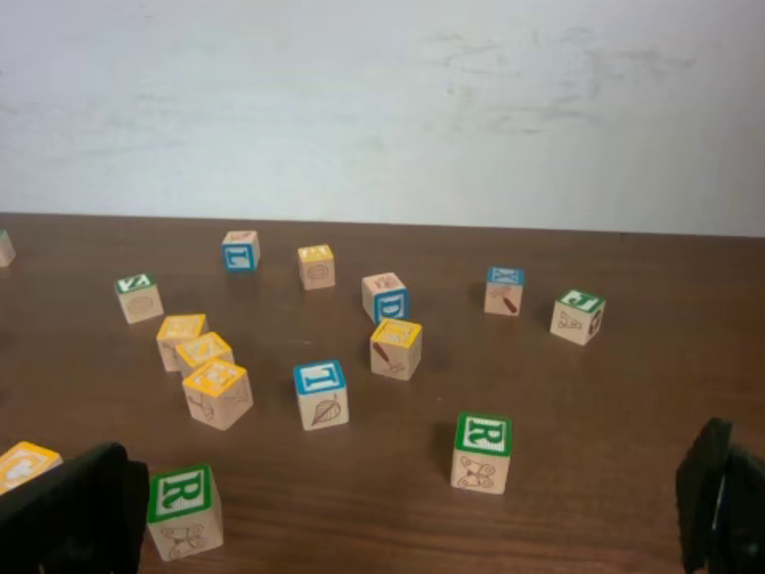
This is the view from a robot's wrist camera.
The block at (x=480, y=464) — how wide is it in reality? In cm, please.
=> approx. 3 centimeters
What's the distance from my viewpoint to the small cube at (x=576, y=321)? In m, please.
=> approx. 0.41 meters
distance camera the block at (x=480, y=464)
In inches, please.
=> approx. 11 inches
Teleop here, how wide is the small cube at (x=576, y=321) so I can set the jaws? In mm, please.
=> approx. 38 millimeters
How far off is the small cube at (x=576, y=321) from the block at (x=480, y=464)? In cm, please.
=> approx. 18 centimeters
